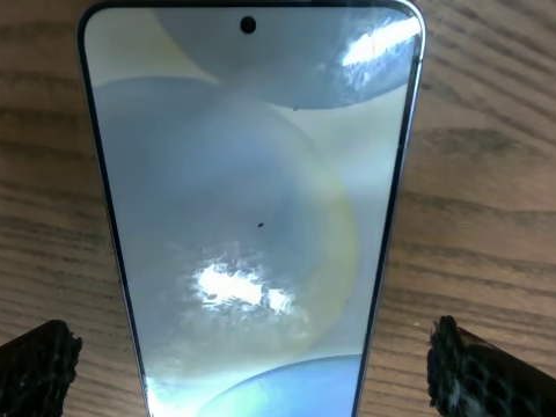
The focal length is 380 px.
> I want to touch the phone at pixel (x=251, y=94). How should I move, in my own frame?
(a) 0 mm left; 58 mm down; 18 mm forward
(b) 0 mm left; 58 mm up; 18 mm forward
(b) 0 mm left; 58 mm up; 18 mm forward
